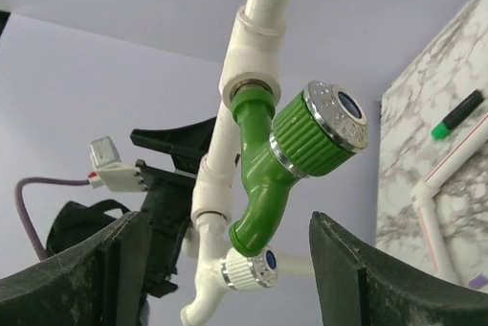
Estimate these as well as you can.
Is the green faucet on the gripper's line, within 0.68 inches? no
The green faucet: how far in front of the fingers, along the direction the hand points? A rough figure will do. 1 inch
